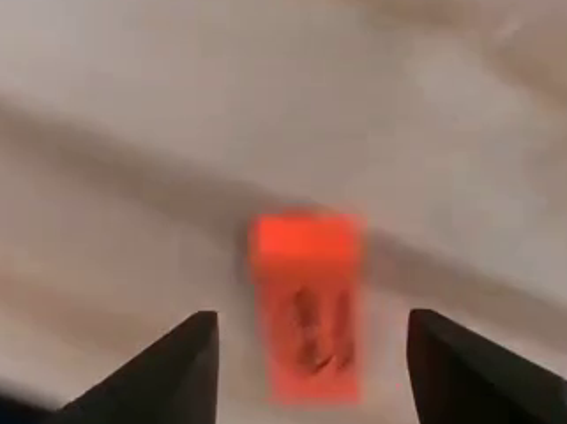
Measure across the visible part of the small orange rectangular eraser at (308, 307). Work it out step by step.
Real size ≈ 2.2 cm
Opposite edges: (260, 307), (355, 307)
Apparent size = 355 - 260 = 95 px
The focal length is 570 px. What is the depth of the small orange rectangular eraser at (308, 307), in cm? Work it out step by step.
Depth = focal length * real size / apparent size = 570 * 2.2 / 95 = 13.2 cm
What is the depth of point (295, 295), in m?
0.132
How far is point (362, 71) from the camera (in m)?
0.103
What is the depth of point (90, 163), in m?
0.126
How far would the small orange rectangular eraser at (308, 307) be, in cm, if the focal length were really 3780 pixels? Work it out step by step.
Depth = focal length * real size / apparent size = 3780 * 2.2 / 95 = 87.5 cm
